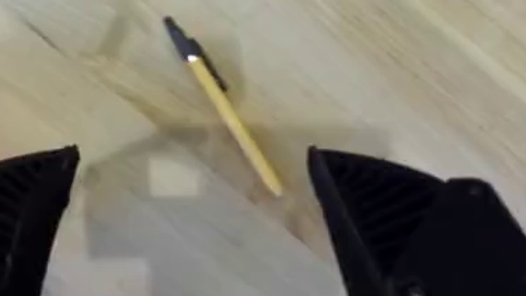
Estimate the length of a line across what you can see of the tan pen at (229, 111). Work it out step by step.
True size ≈ 14.4 cm
Edges: (169, 17), (281, 191)
Size in the image = √((281 − 169)² + (191 − 17)²) = 207 px
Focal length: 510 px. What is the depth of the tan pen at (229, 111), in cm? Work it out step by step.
Depth = focal length × true size / size in the image = 510 × 14.4 / 207 = 35.5 cm
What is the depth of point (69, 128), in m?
0.354
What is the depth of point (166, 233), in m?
0.354
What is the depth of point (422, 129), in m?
0.371
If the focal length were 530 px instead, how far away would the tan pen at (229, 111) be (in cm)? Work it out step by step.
Depth = focal length × true size / size in the image = 530 × 14.4 / 207 = 36.9 cm
